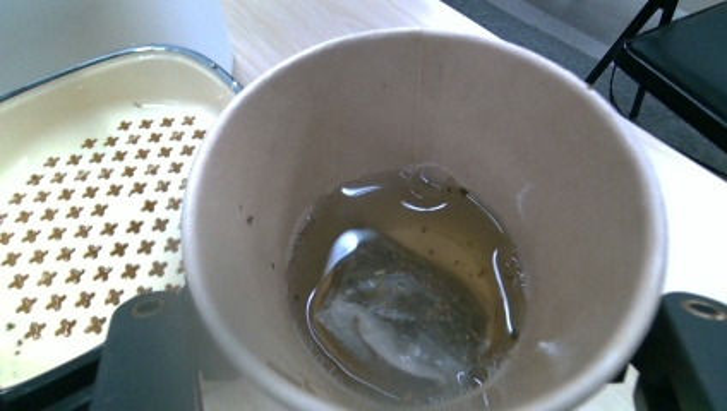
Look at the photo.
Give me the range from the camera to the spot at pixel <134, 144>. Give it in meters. 0.188m
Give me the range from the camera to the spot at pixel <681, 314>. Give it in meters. 0.062m
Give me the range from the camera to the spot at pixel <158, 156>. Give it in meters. 0.184m
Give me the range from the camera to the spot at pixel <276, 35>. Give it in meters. 0.401m
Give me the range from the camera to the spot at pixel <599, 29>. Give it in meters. 1.496m
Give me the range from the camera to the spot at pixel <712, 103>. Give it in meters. 0.665m
